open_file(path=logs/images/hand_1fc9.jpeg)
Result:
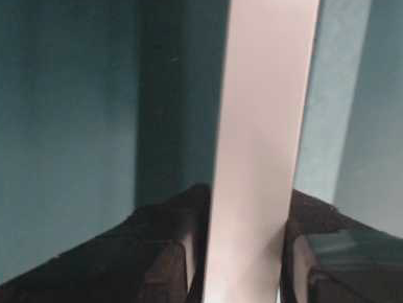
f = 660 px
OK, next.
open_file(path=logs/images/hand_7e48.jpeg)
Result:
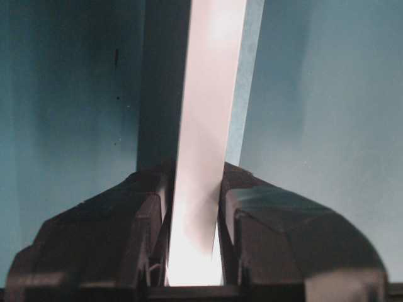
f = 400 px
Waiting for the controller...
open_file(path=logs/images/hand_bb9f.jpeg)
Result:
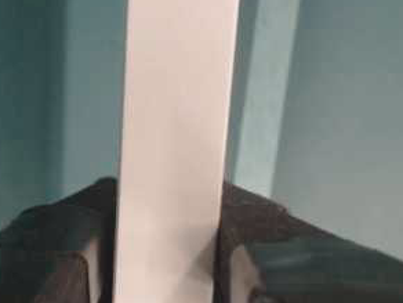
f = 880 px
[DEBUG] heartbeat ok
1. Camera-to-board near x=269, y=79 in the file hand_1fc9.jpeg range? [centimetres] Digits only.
11.7
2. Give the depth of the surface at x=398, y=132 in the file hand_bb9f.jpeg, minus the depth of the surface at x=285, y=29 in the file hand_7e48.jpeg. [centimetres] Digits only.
11.8
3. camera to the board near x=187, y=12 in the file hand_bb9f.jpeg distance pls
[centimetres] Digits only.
11.8
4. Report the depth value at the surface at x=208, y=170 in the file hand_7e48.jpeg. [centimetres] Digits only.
12.4
